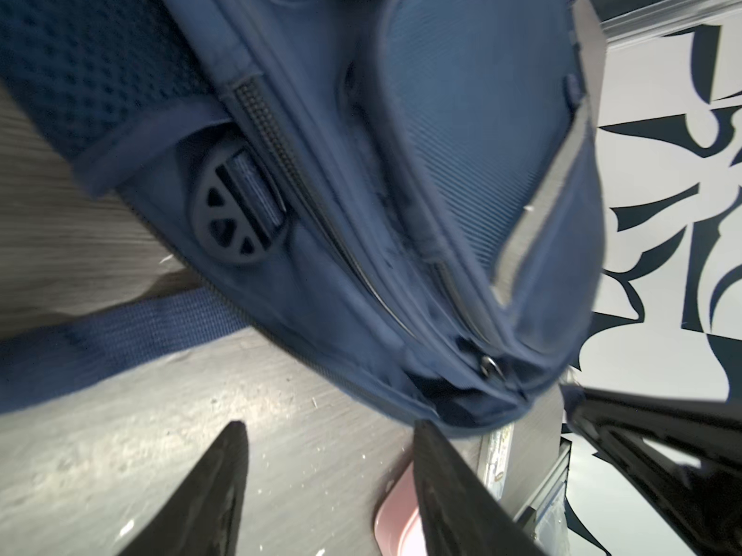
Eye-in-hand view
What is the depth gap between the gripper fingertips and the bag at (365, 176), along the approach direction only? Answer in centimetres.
4.1 cm
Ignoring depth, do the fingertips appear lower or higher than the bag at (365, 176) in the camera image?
lower
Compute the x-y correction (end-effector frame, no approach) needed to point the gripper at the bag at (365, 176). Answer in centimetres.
1.4 cm right, 6.5 cm up
